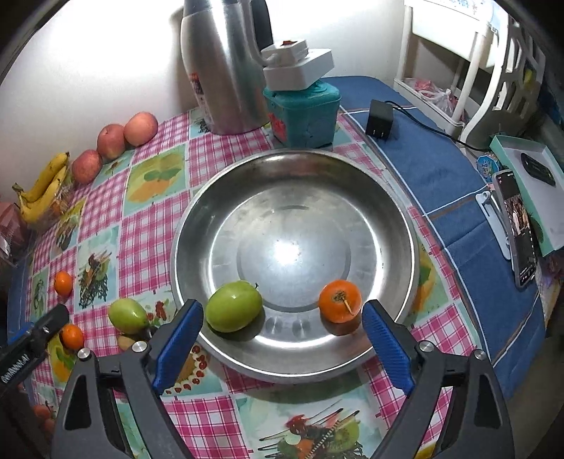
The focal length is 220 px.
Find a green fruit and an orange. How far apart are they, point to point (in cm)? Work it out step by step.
Green fruit: at (232, 308), depth ≈ 16.4 cm
Orange: at (339, 297), depth ≈ 16.4 cm
Offset in the image plane ≈ 8.6 cm
Depth offset = 16.4 − 16.4 = 0.0 cm
Straight-line distance = √(offset in the image plane² + depth offset²) = √(8.6² + 0.0²) = 8.6 cm
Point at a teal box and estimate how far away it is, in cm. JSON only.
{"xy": [302, 117], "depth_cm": 21.7}
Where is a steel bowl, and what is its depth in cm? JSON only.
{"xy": [290, 222], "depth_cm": 23.2}
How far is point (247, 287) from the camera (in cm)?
17.5
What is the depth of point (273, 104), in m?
0.224
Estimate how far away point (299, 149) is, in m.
0.232
